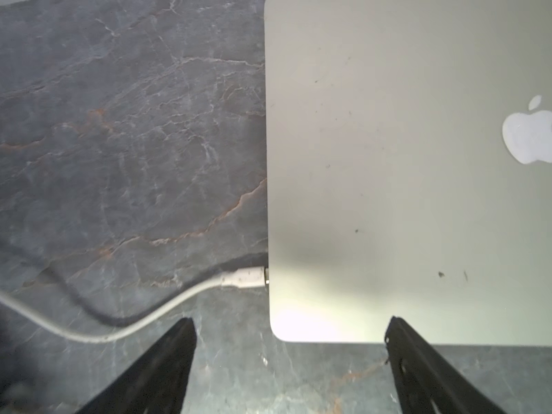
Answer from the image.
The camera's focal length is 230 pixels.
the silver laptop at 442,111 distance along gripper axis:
8 cm
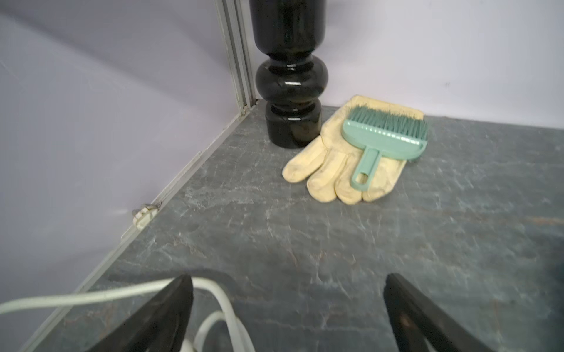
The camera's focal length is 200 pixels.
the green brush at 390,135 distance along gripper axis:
23 cm
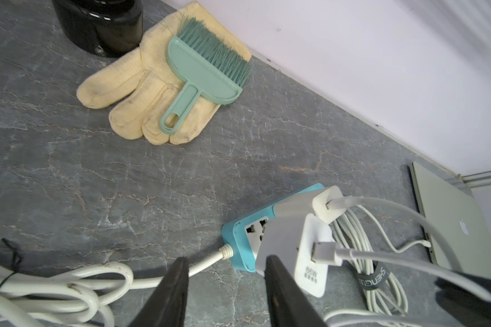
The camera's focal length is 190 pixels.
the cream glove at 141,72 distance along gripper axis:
20 cm
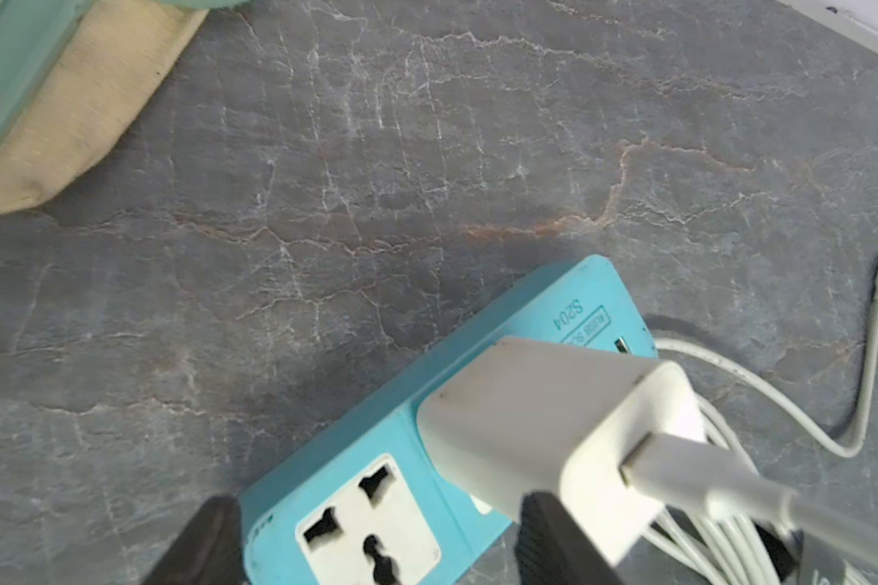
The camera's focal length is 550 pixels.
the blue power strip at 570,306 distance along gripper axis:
10 cm
